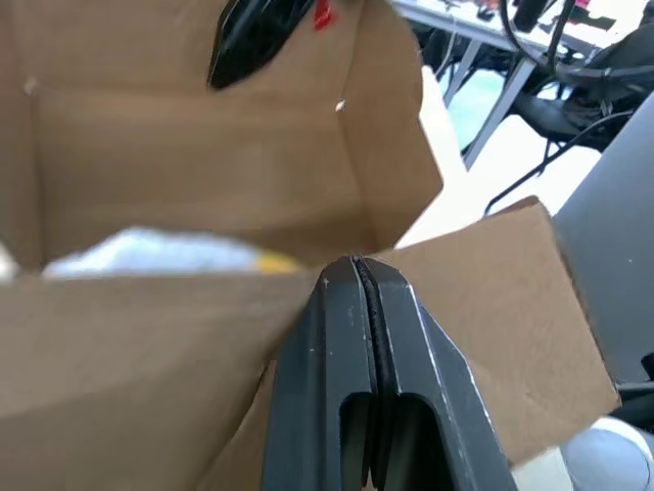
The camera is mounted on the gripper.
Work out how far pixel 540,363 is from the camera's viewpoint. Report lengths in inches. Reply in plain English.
The camera sees pixel 540,363 at a depth of 4.1 in.
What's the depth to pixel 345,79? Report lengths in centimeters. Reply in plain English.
From where the picture was taken, pixel 345,79 is about 29.1 cm away.
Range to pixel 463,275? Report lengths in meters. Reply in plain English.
In camera coordinates, pixel 463,275 has a depth of 0.112 m.
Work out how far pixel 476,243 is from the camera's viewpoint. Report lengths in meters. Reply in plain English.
Seen from the camera, pixel 476,243 lies at a depth of 0.117 m.
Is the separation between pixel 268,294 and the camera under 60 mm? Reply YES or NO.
NO
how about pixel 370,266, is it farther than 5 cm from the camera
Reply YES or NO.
YES
